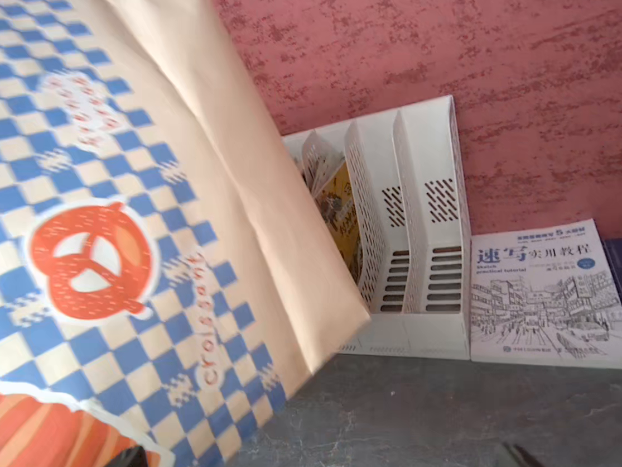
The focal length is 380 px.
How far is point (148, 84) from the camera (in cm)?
22.5
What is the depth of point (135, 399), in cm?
17.4
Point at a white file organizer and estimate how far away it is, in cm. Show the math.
Position in the image: (400, 144)
Edges: (367, 115), (425, 356)
Span in the image = sqrt((425 - 367)^2 + (356 - 115)^2) = 248 px
True span: about 37.4 cm
Distance = focal length * true span / span in the image = 380 * 37.4 / 248 = 57.3 cm
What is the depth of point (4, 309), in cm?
16.1
